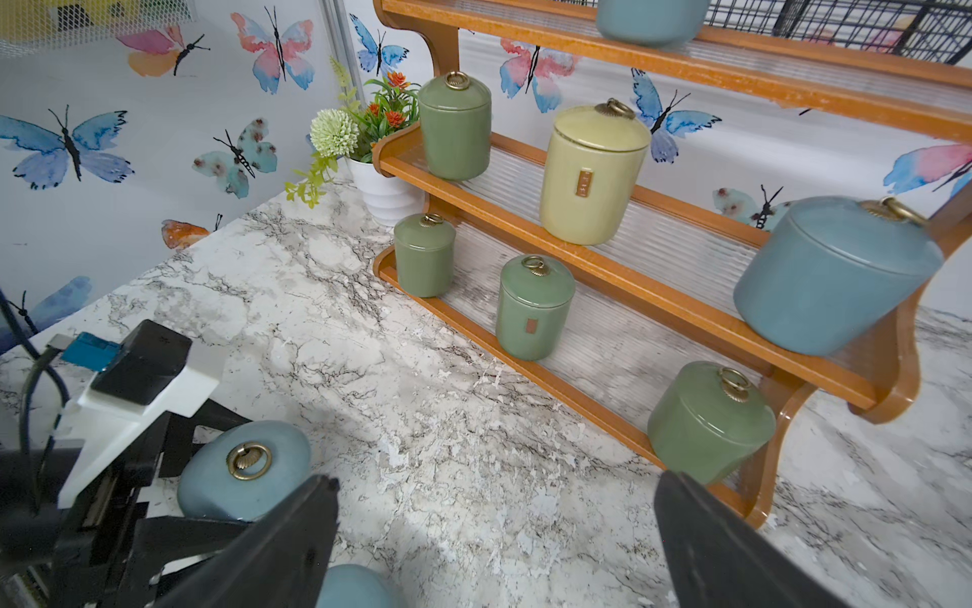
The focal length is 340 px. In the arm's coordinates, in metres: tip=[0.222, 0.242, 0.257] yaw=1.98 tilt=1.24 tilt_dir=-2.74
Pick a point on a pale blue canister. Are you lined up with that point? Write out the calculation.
Pale blue canister: at (848, 254)
Spot straight below the gripper: (489, 602)
Gap right in the picture ≈ 0.198 m
Gap up in the picture ≈ 0.125 m
Picture right, in the arm's axes = (cos(yaw), sin(yaw)) = (cos(1.98), sin(1.98)) = (-0.398, 0.917)
Picture up, in the arm's axes = (-sin(yaw), cos(yaw)) = (-0.917, -0.398)
Move = gap right × picture right + gap up × picture up = 0.198 × (-0.398, 0.917) + 0.125 × (-0.917, -0.398) = (-0.193, 0.132) m
Target = tip + move = (0.222, 0.242) + (-0.193, 0.132) = (0.029, 0.374) m
Distance to move = √((-0.193)² + 0.132²) = 0.234 m
Lined up (within 0.02 m)? 0.234 ≥ 0.02, so no
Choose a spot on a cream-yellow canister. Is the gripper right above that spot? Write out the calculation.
Cream-yellow canister: at (599, 140)
Spot straight below the gripper: (489, 602)
Gap right in the picture ≈ 0.075 m
Gap up in the picture ≈ 0.229 m
Picture right, in the arm's axes = (cos(yaw), sin(yaw)) = (cos(1.98), sin(1.98)) = (-0.398, 0.917)
Picture up, in the arm's axes = (-sin(yaw), cos(yaw)) = (-0.917, -0.398)
Move = gap right × picture right + gap up × picture up = 0.075 × (-0.398, 0.917) + 0.229 × (-0.917, -0.398) = (-0.240, -0.022) m
Target = tip + move = (0.222, 0.242) + (-0.240, -0.022) = (-0.018, 0.220) m
Distance to move = √((-0.240)² + (-0.022)²) = 0.241 m
Lined up (within 0.02 m)? 0.241 ≥ 0.02, so no
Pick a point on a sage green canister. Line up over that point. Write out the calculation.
Sage green canister: at (453, 96)
Spot straight below the gripper: (489, 602)
Gap right in the picture ≈ -0.041 m
Gap up in the picture ≈ 0.326 m
Picture right, in the arm's axes = (cos(yaw), sin(yaw)) = (cos(1.98), sin(1.98)) = (-0.398, 0.917)
Picture up, in the arm's axes = (-sin(yaw), cos(yaw)) = (-0.917, -0.398)
Move = gap right × picture right + gap up × picture up = -0.041 × (-0.398, 0.917) + 0.326 × (-0.917, -0.398) = (-0.283, -0.167) m
Target = tip + move = (0.222, 0.242) + (-0.283, -0.167) = (-0.061, 0.075) m
Distance to move = √((-0.283)² + (-0.167)²) = 0.329 m
Lined up to begin with (within 0.02 m)? 0.329 ≥ 0.02, so no
